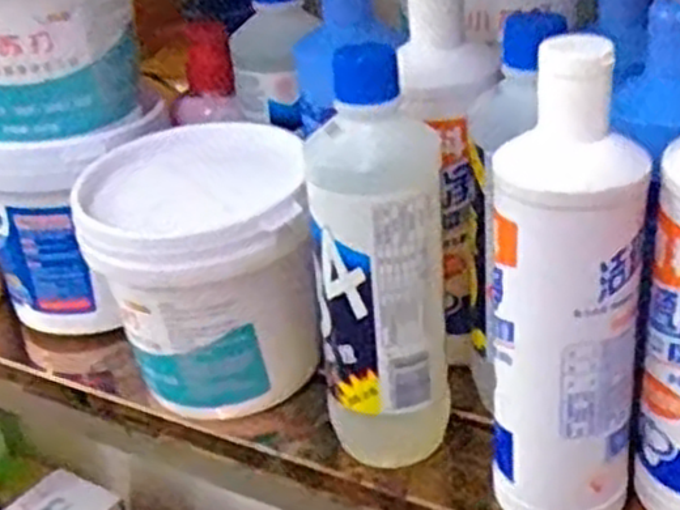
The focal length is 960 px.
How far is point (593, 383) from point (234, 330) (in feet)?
0.617

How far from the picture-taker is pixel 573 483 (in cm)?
42.1

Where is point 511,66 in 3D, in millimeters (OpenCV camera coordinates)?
(79, -87, 438)

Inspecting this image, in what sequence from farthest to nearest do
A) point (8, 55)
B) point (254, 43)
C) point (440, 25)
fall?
point (254, 43) > point (8, 55) > point (440, 25)

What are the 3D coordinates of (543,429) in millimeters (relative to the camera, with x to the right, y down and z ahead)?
(88, 76, 414)

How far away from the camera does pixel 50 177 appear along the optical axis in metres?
0.539

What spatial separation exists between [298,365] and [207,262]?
0.098 m

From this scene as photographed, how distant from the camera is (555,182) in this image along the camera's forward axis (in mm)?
358

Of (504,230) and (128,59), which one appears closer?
(504,230)

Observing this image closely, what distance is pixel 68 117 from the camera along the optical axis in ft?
1.792

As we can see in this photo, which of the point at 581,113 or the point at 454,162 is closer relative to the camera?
the point at 581,113

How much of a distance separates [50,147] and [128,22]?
0.274ft

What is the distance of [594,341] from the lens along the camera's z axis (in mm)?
383

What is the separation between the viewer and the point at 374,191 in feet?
1.364

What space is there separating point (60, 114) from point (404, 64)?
0.655ft

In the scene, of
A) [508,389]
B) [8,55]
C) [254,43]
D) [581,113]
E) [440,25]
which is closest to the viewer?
[581,113]

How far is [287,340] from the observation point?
0.516 m

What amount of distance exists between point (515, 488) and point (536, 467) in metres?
0.015

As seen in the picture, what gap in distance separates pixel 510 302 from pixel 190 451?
0.801 feet

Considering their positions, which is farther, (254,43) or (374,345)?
(254,43)

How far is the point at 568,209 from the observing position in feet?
1.180

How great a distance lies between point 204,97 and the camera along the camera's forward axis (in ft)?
2.034

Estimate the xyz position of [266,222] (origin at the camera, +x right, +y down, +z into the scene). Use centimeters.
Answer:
(-3.6, -1.5, 46.5)
